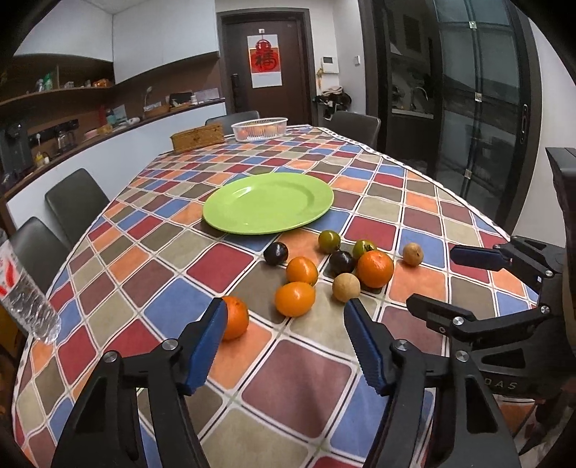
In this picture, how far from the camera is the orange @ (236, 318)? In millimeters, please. ~174 mm.
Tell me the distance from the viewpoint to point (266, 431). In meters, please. ~0.119 m.
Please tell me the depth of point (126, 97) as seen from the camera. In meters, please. ~1.440 m.
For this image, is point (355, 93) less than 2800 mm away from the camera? Yes.
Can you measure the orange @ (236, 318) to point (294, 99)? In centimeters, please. ~263.1 cm.
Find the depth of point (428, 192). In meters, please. ~0.397 m.
